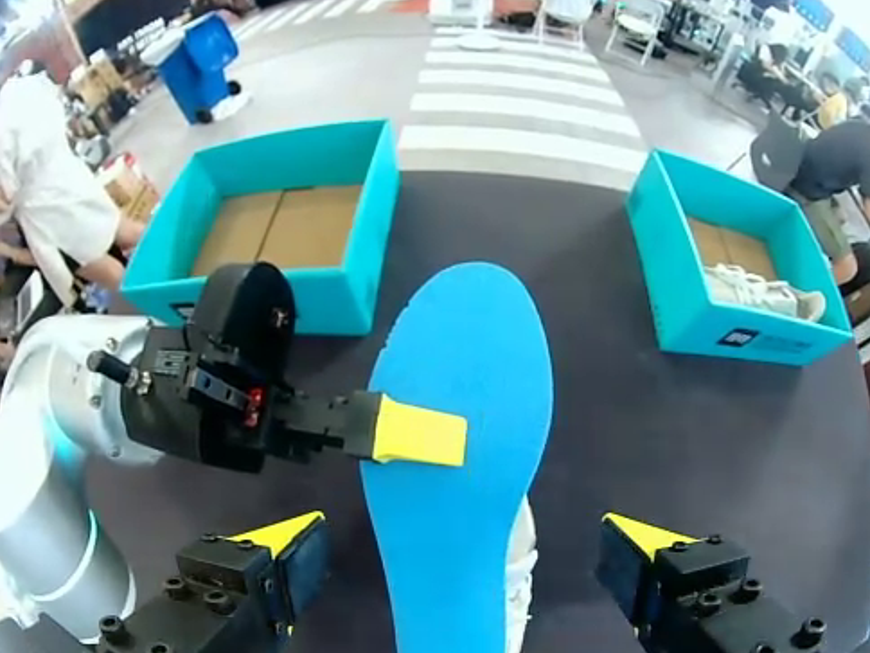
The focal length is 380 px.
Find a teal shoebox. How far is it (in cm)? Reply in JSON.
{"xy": [297, 200], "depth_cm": 56.1}
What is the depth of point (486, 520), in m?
0.164
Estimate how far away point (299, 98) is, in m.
1.936
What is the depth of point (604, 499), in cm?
43.2
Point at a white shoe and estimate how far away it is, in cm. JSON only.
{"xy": [523, 535], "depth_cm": 31.3}
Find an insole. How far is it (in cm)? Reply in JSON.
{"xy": [464, 353], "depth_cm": 18.3}
